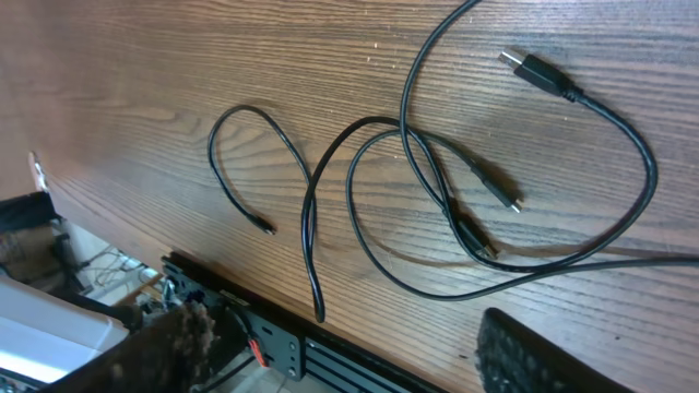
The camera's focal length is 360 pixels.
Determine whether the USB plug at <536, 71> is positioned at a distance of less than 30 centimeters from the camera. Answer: yes
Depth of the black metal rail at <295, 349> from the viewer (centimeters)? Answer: 38.0
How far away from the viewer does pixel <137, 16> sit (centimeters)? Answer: 37.2
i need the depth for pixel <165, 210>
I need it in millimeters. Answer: 475
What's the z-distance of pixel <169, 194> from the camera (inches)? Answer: 17.9
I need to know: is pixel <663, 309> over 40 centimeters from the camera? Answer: no
